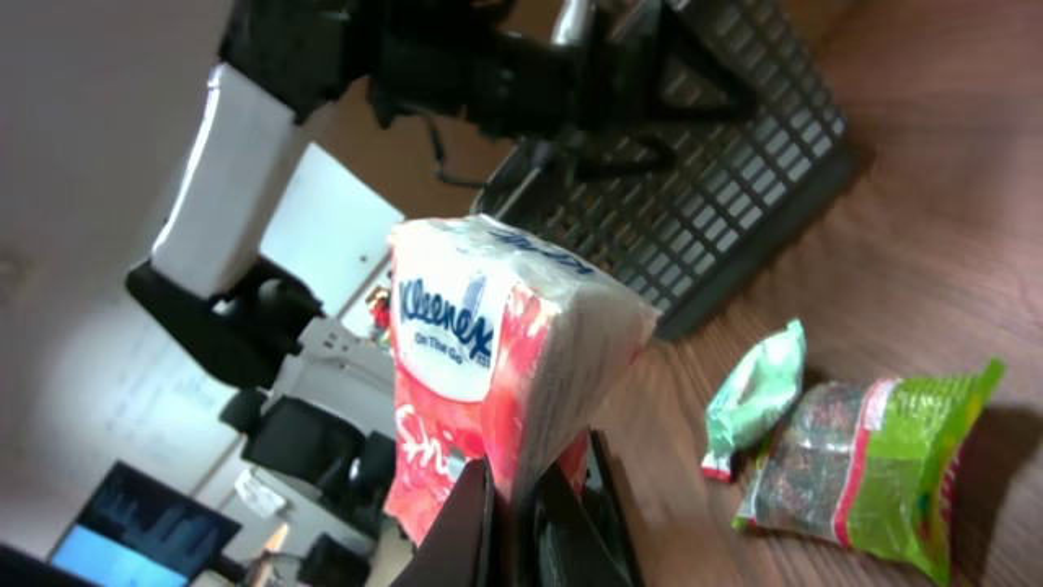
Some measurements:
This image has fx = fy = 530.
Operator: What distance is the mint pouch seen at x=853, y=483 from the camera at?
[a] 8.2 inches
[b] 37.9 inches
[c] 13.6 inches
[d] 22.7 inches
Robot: [c]
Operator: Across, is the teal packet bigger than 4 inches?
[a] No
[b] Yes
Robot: [a]
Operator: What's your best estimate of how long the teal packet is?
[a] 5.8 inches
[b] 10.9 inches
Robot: [a]
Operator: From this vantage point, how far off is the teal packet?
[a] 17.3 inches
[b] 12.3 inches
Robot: [a]
